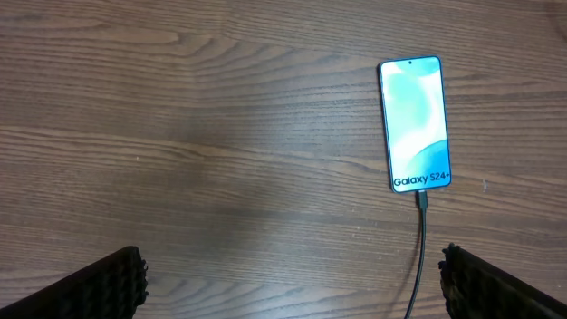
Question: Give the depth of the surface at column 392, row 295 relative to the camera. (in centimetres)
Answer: 36.9 centimetres

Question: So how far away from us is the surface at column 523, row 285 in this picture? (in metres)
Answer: 0.068 metres

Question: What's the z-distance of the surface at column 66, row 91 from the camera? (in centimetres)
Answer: 32.8 centimetres

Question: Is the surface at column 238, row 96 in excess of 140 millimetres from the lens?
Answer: Yes

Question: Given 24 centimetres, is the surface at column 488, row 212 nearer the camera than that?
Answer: No

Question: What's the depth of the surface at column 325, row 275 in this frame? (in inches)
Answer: 14.2 inches

